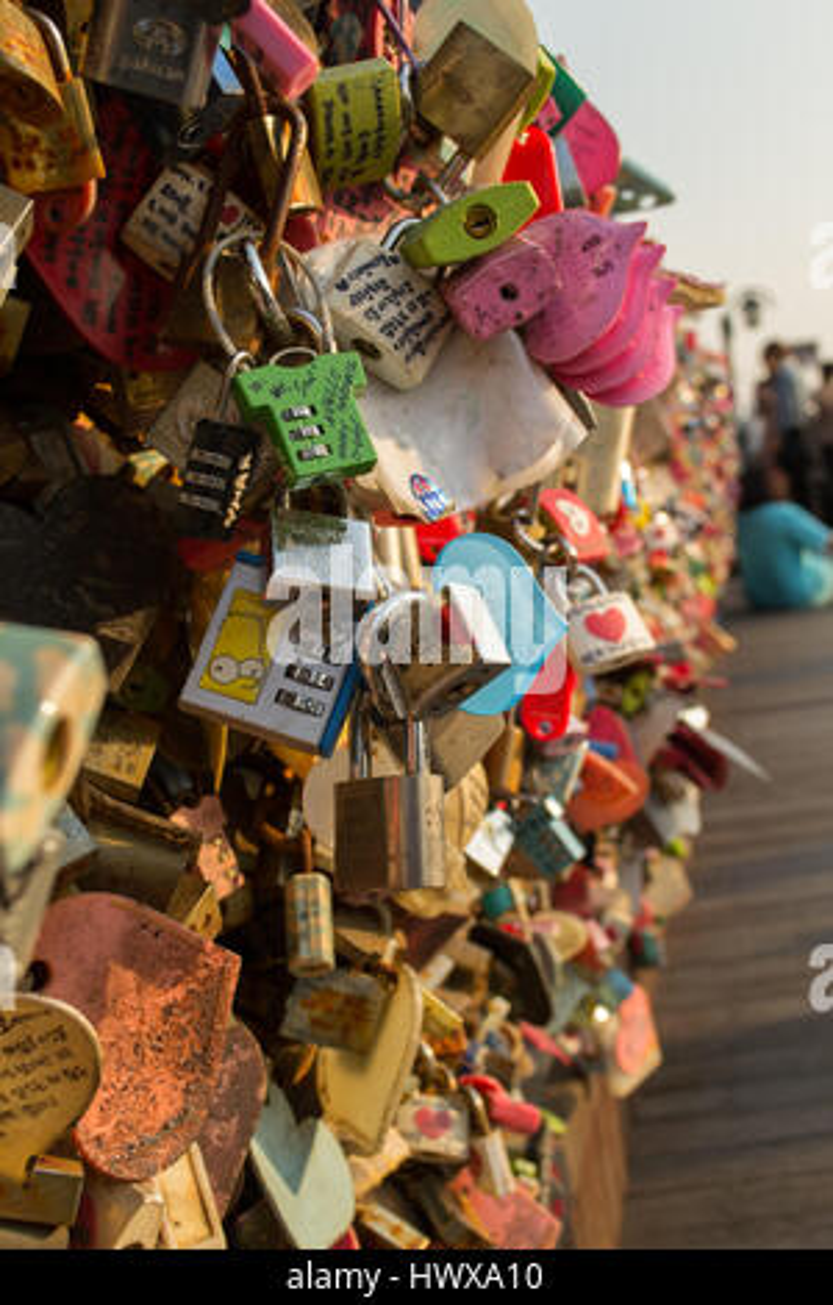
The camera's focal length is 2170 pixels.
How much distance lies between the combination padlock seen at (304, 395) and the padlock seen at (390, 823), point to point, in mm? 127
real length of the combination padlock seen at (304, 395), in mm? 77
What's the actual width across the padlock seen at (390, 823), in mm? 31
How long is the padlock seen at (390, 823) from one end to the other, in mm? 57
